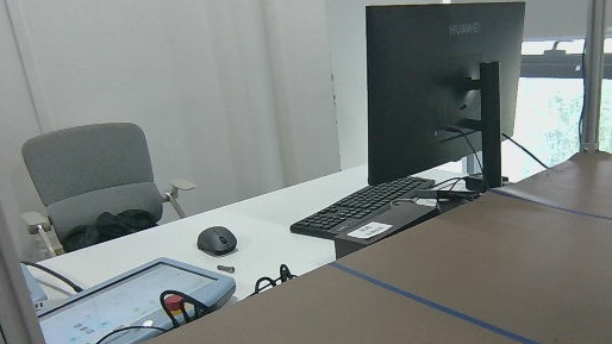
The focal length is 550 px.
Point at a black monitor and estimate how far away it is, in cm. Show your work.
Location: (442, 60)
Edges: (445, 4), (445, 162)
Apparent size = 162 - 4 = 158 px
True size ≈ 30.4 cm
Depth = focal length · true size / apparent size = 550 · 30.4 / 158 = 105.8 cm
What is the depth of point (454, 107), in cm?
112.9
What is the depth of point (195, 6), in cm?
249.2
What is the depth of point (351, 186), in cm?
151.6
